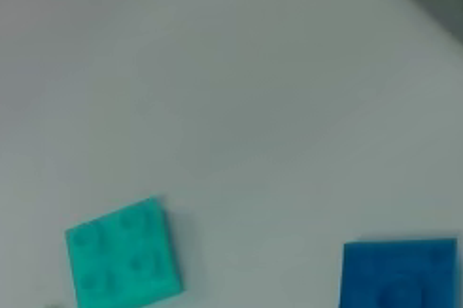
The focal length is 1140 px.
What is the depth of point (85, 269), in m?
0.354
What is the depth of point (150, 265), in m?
0.346
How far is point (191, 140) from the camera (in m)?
0.374
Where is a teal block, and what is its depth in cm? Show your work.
Position in the image: (120, 259)
Edge pixels: (73, 279), (172, 243)
Size in pixels = √((172 - 73)² + (279 - 243)²) = 105 px
Real size ≈ 3.3 cm
Depth = focal length · real size / size in pixels = 1140 · 3.3 / 105 = 35.8 cm
